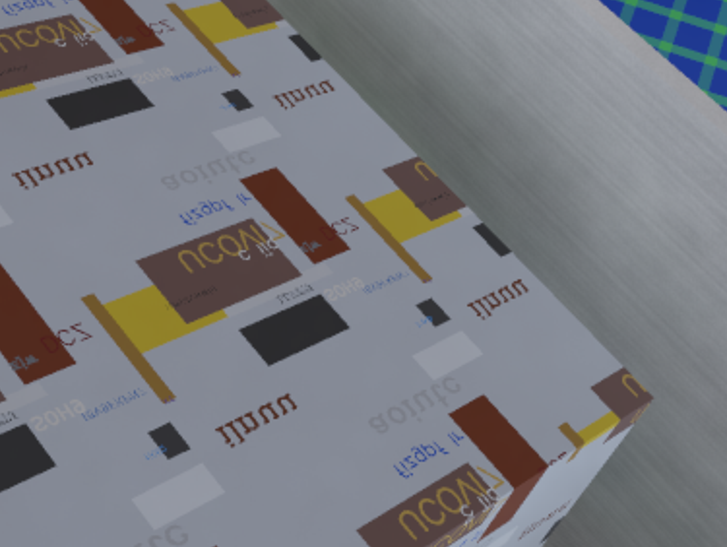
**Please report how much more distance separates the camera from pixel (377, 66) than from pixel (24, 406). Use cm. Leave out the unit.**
16.2

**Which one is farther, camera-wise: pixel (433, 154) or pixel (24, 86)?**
pixel (433, 154)

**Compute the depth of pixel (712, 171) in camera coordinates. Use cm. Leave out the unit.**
30.1

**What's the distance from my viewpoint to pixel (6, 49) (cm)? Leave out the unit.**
29.3

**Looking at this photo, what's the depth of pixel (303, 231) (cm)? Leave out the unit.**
28.6

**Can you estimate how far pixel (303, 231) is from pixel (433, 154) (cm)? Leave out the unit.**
11.8

